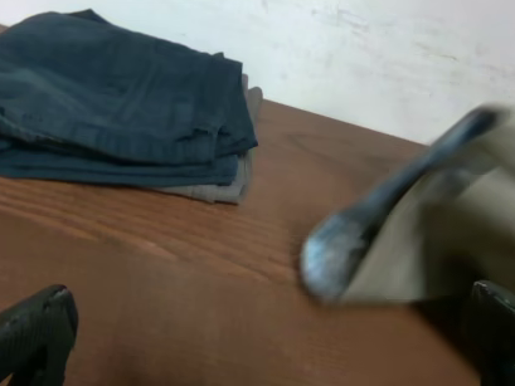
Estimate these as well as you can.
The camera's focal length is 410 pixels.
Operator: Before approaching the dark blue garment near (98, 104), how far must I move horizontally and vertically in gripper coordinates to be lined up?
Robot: Go 16.1 centimeters left and 4.9 centimeters down.
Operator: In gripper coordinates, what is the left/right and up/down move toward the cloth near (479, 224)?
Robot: It's 13.9 centimeters right and 8.6 centimeters down in the gripper's frame.
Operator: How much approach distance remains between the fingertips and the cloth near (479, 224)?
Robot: 15.6 centimeters forward.
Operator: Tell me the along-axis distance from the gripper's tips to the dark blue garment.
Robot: Approximately 29.4 centimeters.
